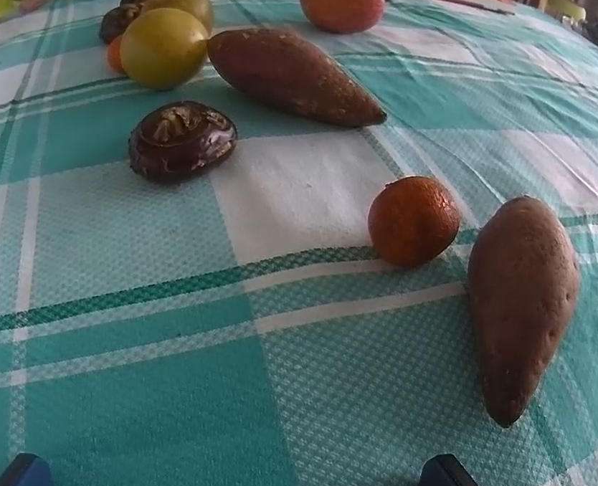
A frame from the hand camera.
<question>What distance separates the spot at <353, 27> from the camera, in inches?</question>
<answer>approximately 12.6 in</answer>
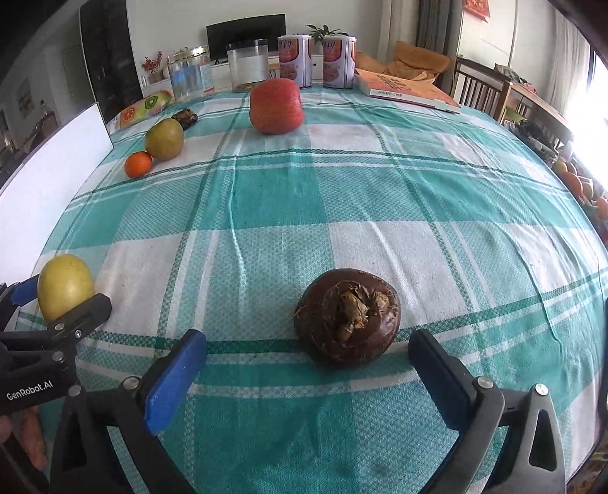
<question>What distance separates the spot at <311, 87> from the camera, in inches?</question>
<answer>approximately 16.2 in</answer>
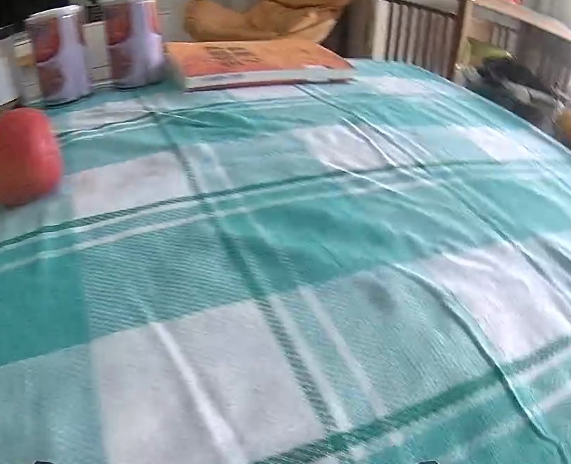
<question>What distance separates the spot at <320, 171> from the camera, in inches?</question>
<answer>approximately 11.9 in</answer>
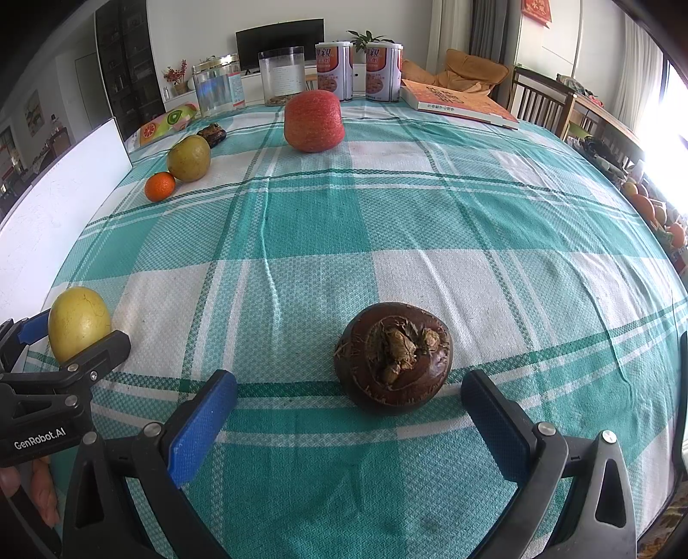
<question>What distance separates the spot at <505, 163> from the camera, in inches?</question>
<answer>approximately 9.6 in</answer>
